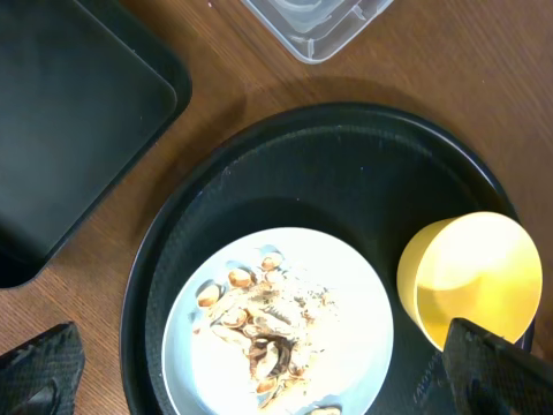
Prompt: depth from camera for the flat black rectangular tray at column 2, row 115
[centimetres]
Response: 25.1cm.

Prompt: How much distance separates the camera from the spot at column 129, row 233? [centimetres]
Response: I'd estimate 27.8cm.

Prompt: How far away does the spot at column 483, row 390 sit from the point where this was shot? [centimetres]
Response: Depth: 8.2cm.

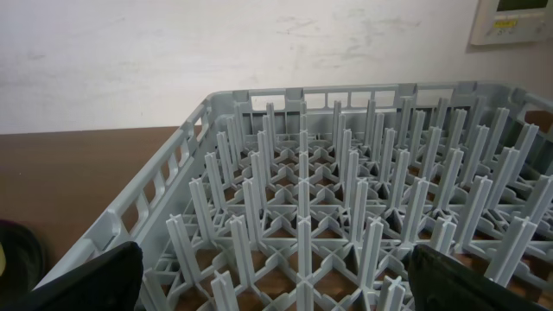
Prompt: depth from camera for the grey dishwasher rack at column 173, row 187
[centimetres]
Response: 33.8cm.

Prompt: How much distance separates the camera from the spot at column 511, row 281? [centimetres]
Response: I'd estimate 25.7cm.

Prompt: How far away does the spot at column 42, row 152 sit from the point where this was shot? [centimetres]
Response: Depth: 56.2cm.

